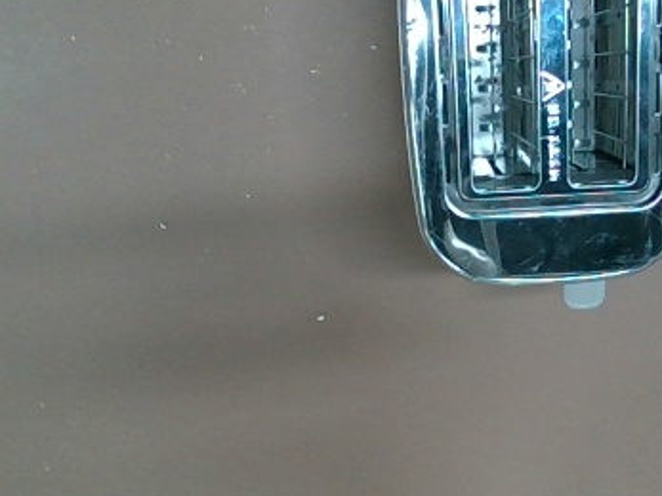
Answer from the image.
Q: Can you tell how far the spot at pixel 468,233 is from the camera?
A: 396 mm
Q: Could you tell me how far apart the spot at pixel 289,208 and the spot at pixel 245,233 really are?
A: 41 mm
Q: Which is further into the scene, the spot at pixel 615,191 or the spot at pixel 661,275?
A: The spot at pixel 661,275
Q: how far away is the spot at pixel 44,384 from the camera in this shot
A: 653 mm
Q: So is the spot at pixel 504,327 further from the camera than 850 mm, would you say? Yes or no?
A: No
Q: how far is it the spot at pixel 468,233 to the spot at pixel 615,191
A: 82 mm
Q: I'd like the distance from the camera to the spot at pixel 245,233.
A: 599 mm
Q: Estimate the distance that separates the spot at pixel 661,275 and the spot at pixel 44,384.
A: 518 mm
